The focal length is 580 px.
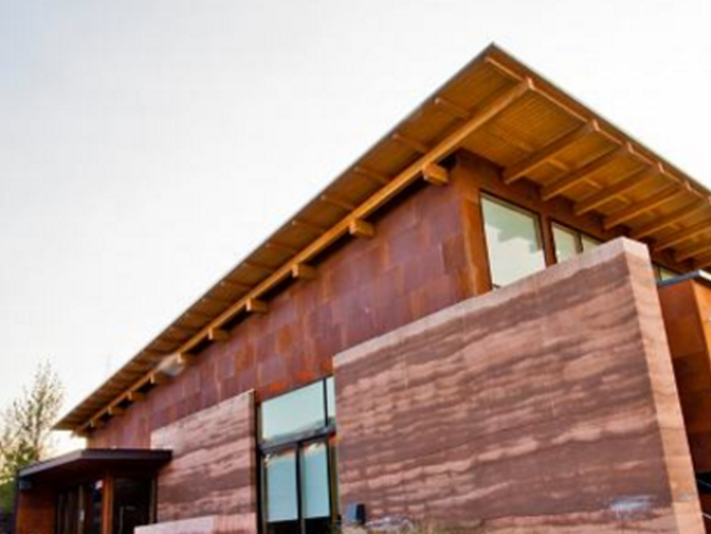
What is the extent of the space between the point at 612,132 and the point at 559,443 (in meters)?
5.45

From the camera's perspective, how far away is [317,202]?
1174cm

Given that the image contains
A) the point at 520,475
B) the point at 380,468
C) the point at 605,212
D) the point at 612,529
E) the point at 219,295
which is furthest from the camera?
the point at 219,295

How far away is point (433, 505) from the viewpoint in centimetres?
890

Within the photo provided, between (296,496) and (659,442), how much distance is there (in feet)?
27.9

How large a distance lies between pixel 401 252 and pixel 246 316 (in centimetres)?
643

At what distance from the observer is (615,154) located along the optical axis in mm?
10084

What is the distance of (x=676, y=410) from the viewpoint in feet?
21.2

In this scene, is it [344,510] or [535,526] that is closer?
[535,526]

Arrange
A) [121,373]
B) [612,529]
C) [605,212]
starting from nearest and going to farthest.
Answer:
[612,529]
[605,212]
[121,373]

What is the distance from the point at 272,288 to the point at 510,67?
8.14m

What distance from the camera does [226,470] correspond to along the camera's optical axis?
15103mm

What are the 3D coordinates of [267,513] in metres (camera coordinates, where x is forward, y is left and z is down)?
(13.50, 2.02, 5.74)

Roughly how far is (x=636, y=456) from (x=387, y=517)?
4763 millimetres

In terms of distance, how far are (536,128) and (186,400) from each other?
1390 centimetres

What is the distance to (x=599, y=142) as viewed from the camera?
9819 millimetres

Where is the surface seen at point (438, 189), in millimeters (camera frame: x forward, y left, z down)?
(10383, -1514, -1375)

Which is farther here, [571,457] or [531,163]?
[531,163]

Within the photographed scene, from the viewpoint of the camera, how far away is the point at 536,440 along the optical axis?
295 inches

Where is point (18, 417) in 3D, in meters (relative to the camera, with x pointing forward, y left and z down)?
(39.29, 21.67, 9.80)

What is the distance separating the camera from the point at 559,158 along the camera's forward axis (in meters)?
10.2

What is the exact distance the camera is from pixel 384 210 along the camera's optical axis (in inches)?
458

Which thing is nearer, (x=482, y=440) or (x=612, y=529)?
(x=612, y=529)
